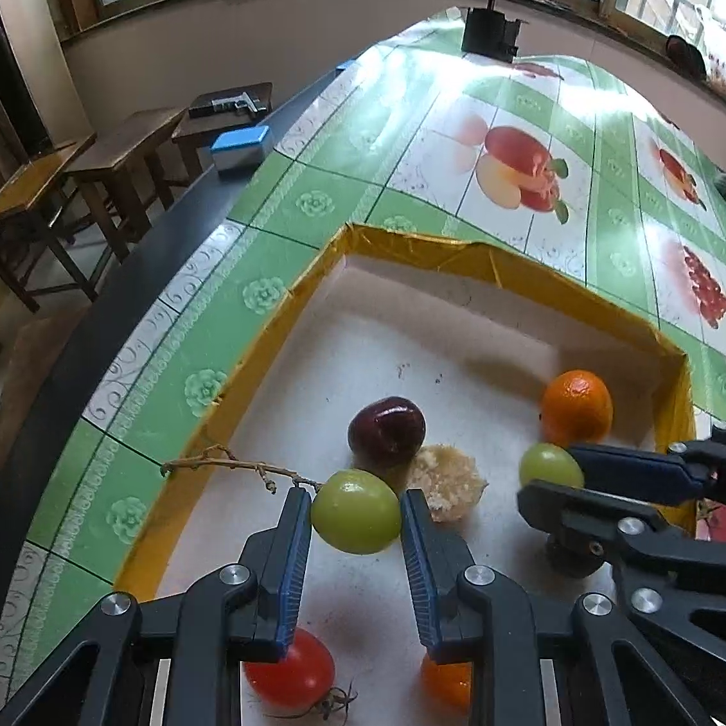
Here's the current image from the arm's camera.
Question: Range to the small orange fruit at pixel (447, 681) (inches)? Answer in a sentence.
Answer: Its depth is about 4.2 in.

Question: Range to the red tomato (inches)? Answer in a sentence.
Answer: Its depth is about 4.3 in.

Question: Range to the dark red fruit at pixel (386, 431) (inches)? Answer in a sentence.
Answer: Its depth is about 5.7 in.

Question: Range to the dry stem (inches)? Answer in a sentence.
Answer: Its depth is about 5.6 in.

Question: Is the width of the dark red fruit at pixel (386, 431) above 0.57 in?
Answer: Yes.

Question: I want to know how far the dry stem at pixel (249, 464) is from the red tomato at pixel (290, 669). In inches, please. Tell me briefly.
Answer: About 3.0 in, straight-line.

